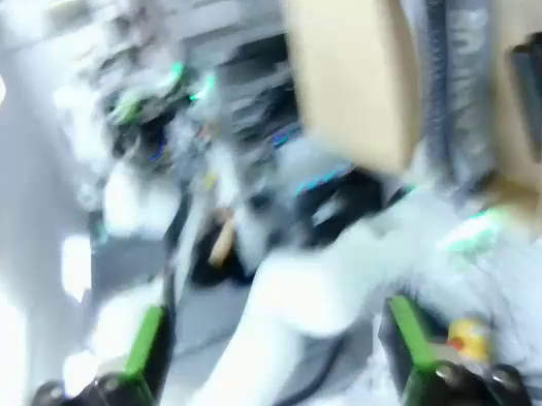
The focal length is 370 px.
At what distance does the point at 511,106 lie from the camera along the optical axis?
33.4cm

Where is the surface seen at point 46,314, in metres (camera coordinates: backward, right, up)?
(-2.386, -1.676, -0.830)

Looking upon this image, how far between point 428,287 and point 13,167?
11.071 ft

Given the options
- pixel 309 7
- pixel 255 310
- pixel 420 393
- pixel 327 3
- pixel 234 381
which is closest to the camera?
pixel 420 393

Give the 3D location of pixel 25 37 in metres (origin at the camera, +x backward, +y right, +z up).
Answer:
(-3.593, -2.973, 2.058)

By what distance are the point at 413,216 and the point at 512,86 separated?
31.7 centimetres

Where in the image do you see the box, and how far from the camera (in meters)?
(348, 63), 0.441 meters

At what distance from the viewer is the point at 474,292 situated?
700 millimetres

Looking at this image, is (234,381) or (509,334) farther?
(509,334)

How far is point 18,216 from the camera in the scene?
258.6 centimetres

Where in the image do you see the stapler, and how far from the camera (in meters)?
(534, 84), 0.236 meters

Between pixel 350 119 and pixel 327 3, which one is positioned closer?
pixel 327 3

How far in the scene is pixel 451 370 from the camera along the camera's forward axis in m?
0.098

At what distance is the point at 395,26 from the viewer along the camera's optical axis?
34.5 cm

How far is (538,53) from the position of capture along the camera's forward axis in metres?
0.223

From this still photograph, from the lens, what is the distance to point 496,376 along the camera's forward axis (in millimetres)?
90

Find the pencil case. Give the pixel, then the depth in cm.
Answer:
[456, 63], 29.8 cm

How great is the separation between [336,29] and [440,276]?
2.063ft

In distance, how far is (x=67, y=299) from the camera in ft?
9.243

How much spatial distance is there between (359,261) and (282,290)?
12.6 centimetres
